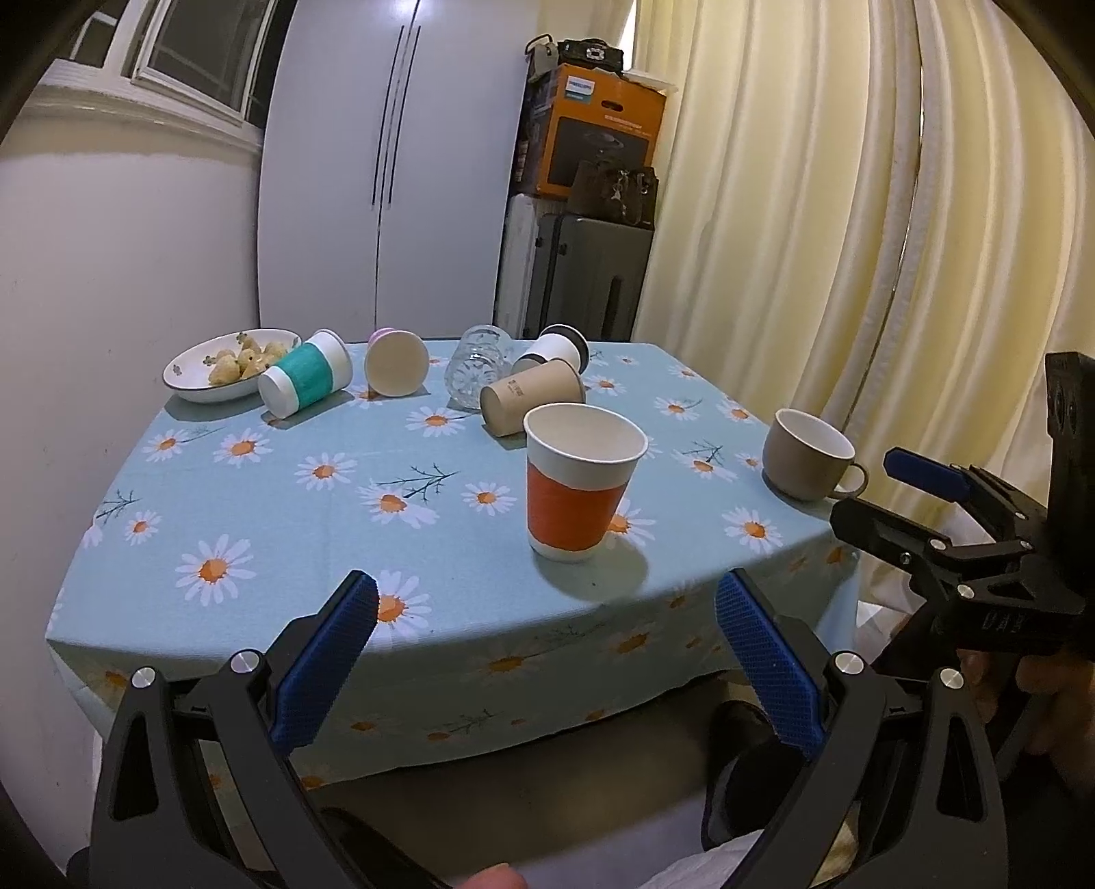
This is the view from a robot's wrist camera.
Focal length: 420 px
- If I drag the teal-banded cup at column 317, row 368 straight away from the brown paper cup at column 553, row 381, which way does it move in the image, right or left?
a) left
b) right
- a
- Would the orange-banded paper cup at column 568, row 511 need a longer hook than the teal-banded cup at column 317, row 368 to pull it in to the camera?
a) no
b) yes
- a
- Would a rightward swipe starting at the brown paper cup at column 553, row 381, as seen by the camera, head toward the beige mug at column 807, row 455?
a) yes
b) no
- a
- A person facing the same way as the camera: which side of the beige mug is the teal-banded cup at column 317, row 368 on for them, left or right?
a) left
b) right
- a
